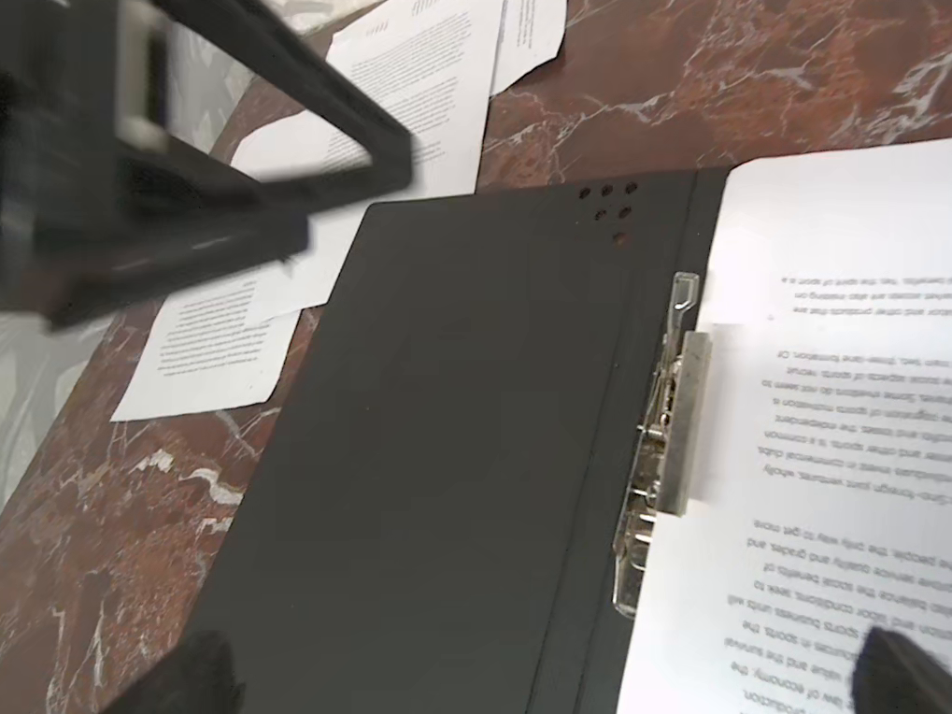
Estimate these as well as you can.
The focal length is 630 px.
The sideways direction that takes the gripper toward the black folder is left.
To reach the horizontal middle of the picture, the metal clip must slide left.
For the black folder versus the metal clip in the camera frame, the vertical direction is down.
